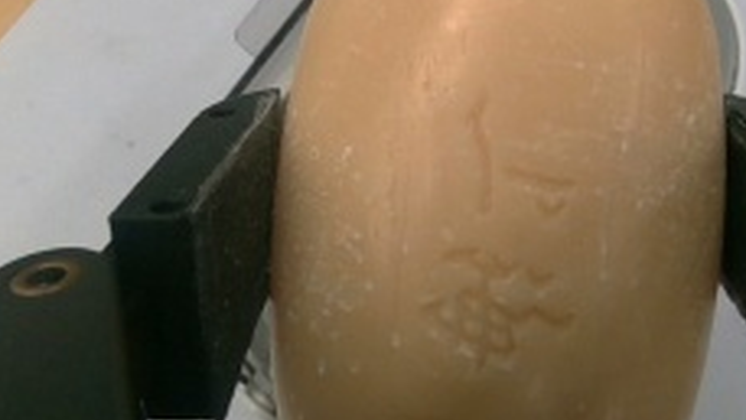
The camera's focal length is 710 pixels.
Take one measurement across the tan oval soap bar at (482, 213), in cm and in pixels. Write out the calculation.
Actual span: about 5.6 cm
Edge pixels: (278, 213), (721, 213)
Span in pixels = 721 - 278 = 443 px
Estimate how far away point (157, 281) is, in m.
0.073
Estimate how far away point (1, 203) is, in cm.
20.1
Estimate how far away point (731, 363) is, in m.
0.178
